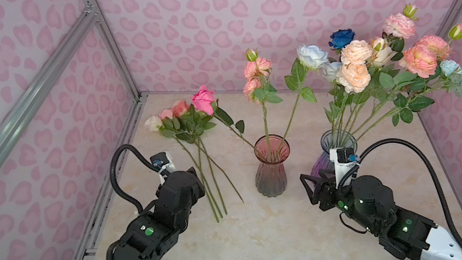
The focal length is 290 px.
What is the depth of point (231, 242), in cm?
84.6
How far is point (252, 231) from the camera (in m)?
0.87
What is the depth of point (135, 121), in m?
1.17
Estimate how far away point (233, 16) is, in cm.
101.4
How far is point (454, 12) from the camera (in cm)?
96.3
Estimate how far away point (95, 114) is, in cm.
101.2
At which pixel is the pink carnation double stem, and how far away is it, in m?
(396, 26), 0.676 m
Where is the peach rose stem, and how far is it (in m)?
(354, 77), 0.666 m
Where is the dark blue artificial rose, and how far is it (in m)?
(339, 39), 0.761 m
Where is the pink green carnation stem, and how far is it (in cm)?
(425, 59), 60.5 cm
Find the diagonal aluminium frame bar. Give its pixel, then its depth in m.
(84, 22), 0.886 m
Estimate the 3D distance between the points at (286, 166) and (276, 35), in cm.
48.0
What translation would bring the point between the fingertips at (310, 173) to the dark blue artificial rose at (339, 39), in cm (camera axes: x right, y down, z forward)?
7.9, -35.1, 1.3
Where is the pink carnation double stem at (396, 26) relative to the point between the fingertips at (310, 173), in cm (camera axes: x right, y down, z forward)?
18.9, -35.7, -7.2
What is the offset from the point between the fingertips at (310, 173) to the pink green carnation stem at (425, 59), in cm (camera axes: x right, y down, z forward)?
21.4, -26.8, -14.3
